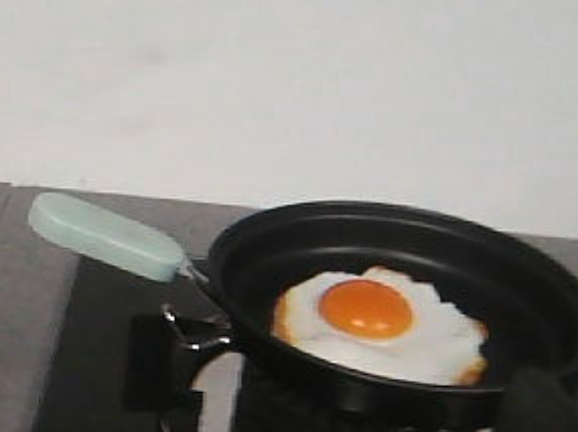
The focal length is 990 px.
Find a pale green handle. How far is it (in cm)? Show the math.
Location: (65, 220)
Edge pixels: (30, 208), (184, 265)
Apparent span = sqrt((184 - 30)**2 + (265 - 208)**2) = 164 px
True span ~ 6.5 cm
Depth = focal length * true span / apparent span = 990 * 6.5 / 164 = 39.2 cm
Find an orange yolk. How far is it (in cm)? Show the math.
Location: (364, 309)
Edge pixels: (327, 292), (408, 326)
Apparent span = sqrt((408 - 327)**2 + (326 - 292)**2) = 88 px
True span ~ 3.7 cm
Depth = focal length * true span / apparent span = 990 * 3.7 / 88 = 41.6 cm
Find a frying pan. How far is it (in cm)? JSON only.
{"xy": [534, 309], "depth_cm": 44.9}
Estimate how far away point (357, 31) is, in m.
0.66
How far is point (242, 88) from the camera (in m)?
0.68
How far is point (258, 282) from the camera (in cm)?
46.6
